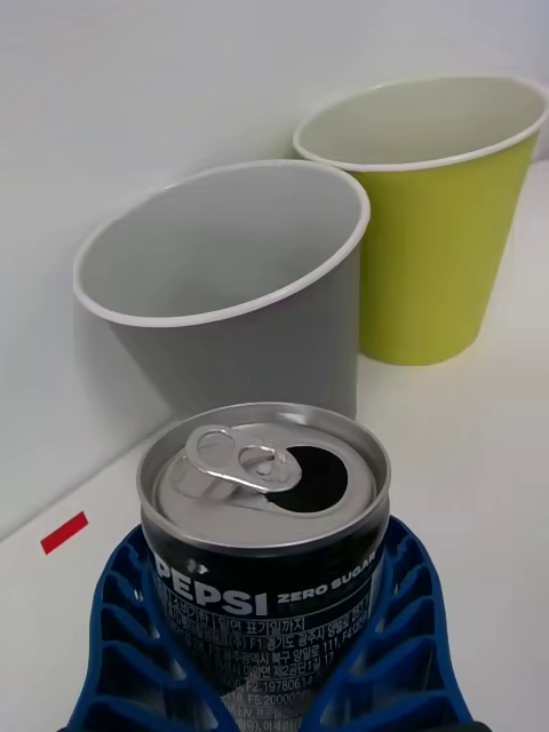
Prompt: Compare the depth of the spot at x=355, y=308 and the spot at x=378, y=350. Which is farther?
Response: spot at x=378, y=350

Prompt: Report the depth value at the spot at x=439, y=184. (Unit: cm) Round it. Just the number.
Response: 32

Prompt: At what distance from the camera does the spot at x=319, y=228 appear? (Unit: cm) Round it. Just the number.
Response: 36

Prompt: Compute the depth of the spot at x=438, y=84 in camera coordinates. (Unit: cm) Round it. Just the number.
Response: 44

Prompt: Tell me the distance between the camera and the spot at x=79, y=278. (Unit: cm) Round it. Just the number.
Response: 30

Prompt: What's the depth to the spot at x=47, y=114? (Unit: cm) Round it. Just the number.
Response: 30

Prompt: How far apart are the spot at x=438, y=84 and the spot at x=47, y=114 in real space, point to point? (Unit: cm) Round it. Just the number.
Response: 36

